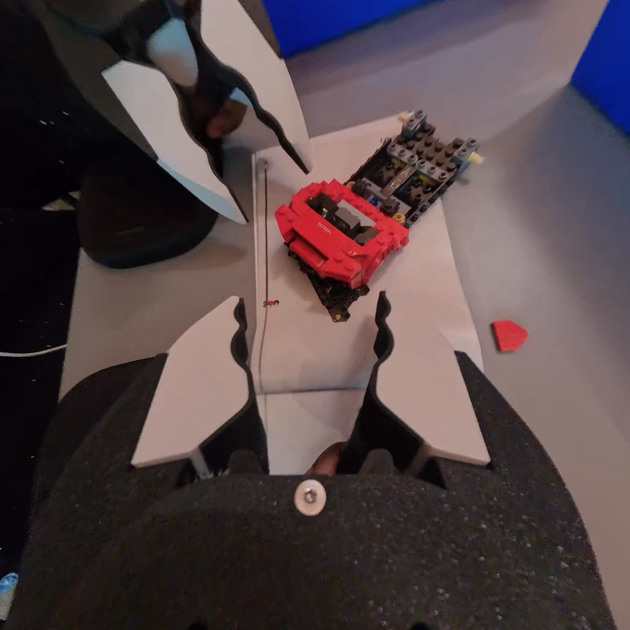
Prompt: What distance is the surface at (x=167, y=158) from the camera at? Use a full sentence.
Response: The surface at (x=167, y=158) sits 0.145 m from the camera.

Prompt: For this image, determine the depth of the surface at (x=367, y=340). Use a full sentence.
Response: The distance between the lens and the surface at (x=367, y=340) is 0.159 m.

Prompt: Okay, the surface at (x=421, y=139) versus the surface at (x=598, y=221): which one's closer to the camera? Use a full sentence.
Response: When the surface at (x=421, y=139) and the surface at (x=598, y=221) are compared by distance to the camera, the closer is the surface at (x=598, y=221).

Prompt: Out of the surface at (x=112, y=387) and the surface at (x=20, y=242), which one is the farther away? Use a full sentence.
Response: Of the surface at (x=112, y=387) and the surface at (x=20, y=242), the one sitting further away is the surface at (x=20, y=242).

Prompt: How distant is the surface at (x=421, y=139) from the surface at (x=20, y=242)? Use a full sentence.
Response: The distance from the surface at (x=20, y=242) to the surface at (x=421, y=139) is 0.334 m.

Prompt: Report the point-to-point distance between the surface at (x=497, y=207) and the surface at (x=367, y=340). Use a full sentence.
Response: A string stretched from the surface at (x=497, y=207) to the surface at (x=367, y=340) would measure 0.116 m.

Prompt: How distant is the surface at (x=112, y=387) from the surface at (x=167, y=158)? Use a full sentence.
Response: Between the surface at (x=167, y=158) and the surface at (x=112, y=387), the distance is 0.144 m.

